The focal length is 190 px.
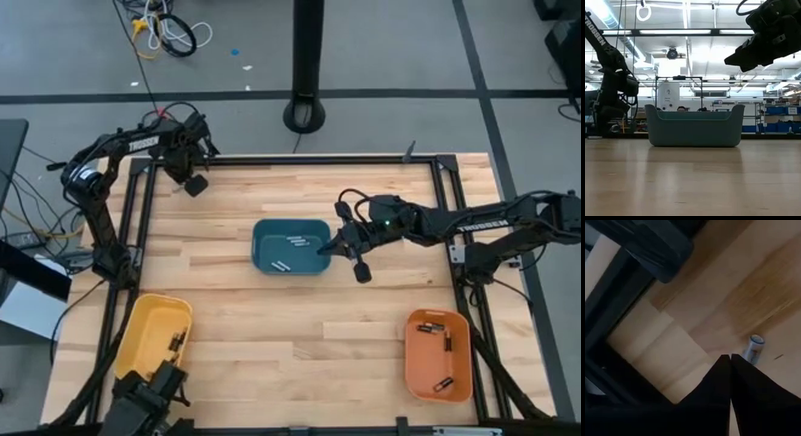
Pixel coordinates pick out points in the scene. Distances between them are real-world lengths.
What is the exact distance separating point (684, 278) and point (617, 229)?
4.4cm

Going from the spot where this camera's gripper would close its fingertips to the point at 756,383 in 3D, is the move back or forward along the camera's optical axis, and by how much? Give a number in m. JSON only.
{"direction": "back", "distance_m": 0.040}

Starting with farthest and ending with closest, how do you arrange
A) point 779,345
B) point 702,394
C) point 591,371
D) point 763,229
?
1. point 591,371
2. point 779,345
3. point 763,229
4. point 702,394

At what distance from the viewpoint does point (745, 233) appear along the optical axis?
0.09 meters

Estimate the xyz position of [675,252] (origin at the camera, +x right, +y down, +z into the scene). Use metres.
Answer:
(-0.007, -0.031, 0.082)

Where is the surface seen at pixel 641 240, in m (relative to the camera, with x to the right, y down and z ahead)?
(-0.021, -0.036, 0.081)

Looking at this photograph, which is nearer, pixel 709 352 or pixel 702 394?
pixel 702 394

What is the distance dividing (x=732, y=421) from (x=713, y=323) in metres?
0.08

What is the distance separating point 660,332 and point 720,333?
0.04 meters

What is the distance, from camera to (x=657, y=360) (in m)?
0.15

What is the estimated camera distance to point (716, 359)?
13.0 cm

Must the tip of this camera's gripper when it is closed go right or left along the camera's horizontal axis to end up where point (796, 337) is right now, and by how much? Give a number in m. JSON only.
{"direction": "right", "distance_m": 0.039}

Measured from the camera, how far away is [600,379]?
145 millimetres

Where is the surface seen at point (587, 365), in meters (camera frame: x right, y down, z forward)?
(-0.073, 0.026, 0.142)

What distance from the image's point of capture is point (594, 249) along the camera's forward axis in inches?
4.84

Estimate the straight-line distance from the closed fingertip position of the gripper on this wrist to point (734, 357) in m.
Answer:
0.01

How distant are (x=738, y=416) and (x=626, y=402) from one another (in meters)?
0.10

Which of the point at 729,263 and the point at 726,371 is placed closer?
the point at 726,371

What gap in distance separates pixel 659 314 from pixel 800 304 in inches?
3.31

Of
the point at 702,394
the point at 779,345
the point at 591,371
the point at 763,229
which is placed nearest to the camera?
the point at 702,394

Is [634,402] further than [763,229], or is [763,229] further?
[634,402]

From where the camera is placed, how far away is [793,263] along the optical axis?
0.09m

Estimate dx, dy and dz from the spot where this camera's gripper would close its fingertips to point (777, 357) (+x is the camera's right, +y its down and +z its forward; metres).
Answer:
(0.032, -0.002, 0.007)

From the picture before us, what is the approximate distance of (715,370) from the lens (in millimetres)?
82

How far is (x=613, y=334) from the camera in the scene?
0.15 metres

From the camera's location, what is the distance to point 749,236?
93 mm

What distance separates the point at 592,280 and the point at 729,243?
0.09 meters
